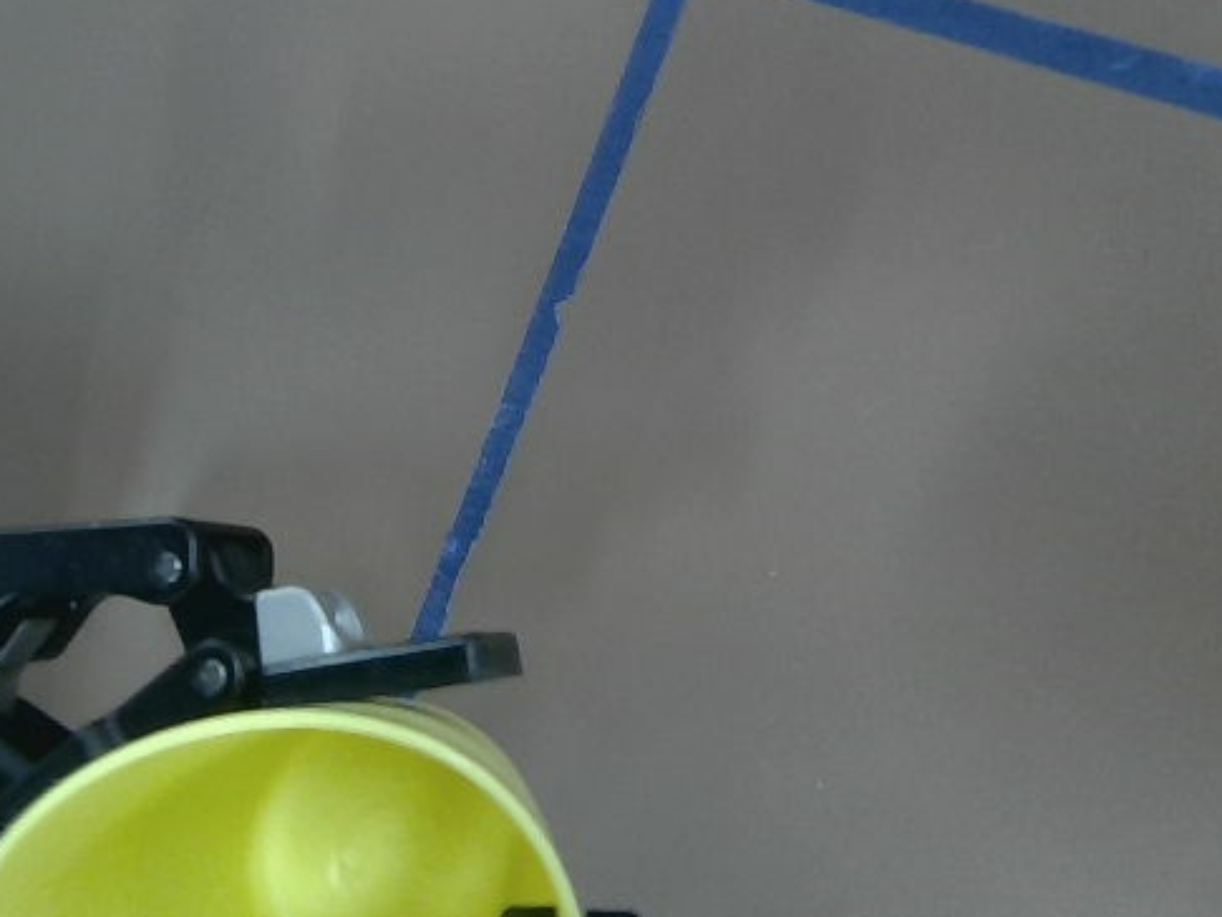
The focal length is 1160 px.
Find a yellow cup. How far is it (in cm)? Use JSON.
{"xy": [356, 827], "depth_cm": 20.6}
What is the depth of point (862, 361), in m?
0.29
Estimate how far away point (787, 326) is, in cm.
29.5
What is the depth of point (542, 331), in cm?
32.8
